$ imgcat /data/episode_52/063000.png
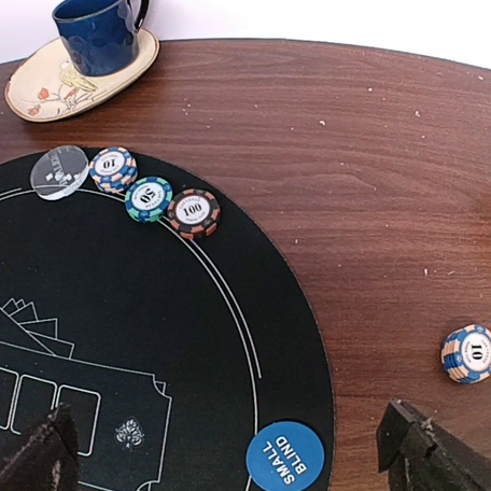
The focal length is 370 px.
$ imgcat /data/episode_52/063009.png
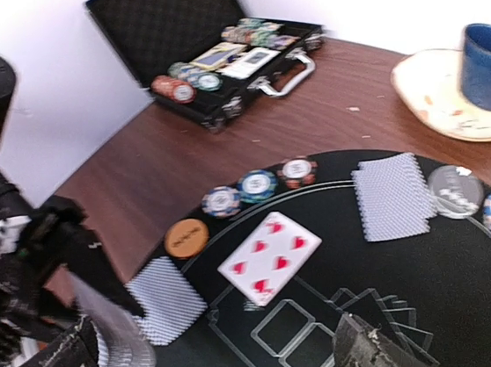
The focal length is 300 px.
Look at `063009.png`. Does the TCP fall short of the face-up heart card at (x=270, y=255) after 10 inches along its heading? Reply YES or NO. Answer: NO
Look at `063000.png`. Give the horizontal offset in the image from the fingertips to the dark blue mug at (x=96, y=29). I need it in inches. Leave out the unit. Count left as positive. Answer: +5.4
